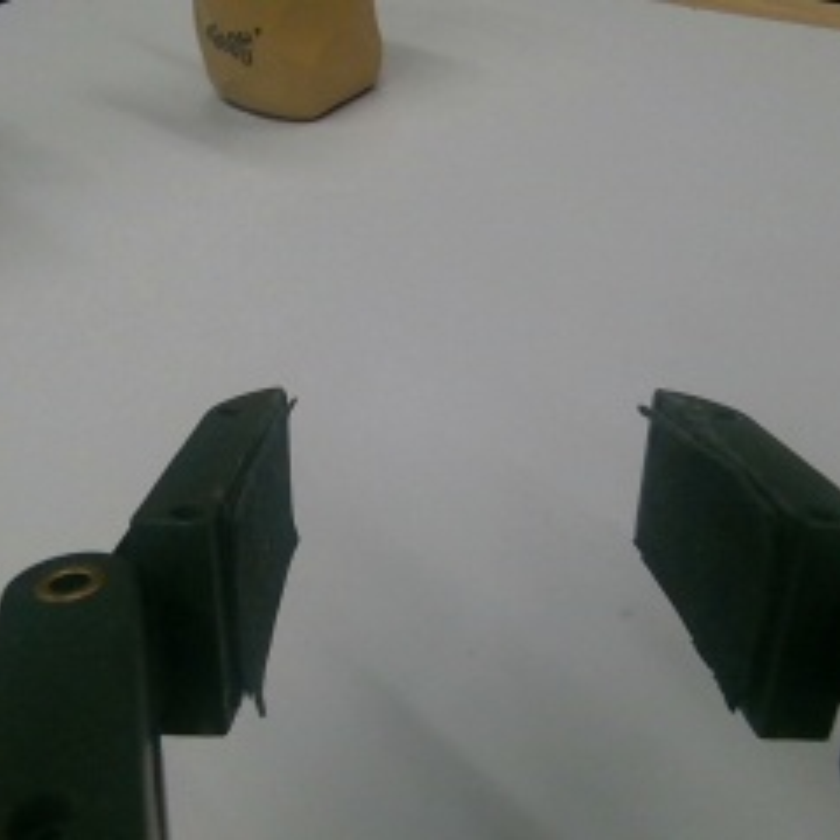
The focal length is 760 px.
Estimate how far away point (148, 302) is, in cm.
25.0
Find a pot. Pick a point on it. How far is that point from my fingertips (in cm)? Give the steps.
Where the fingertips would meet: at (461, 464), depth ≈ 11.2 cm
Pot: at (285, 54), depth ≈ 31.1 cm
Forward = object depth - fingertip depth = 31.1 - 11.2 = 19.9 cm
Right of the fingertips ≈ -5.6 cm
Down from the fingertips ≈ -15.6 cm
Straight-line distance = √(forward² + right² + down²) = √(19.9² + (-5.6)² + (-15.6)²) = 25.9 cm
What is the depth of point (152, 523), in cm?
7.2
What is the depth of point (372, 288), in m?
0.243
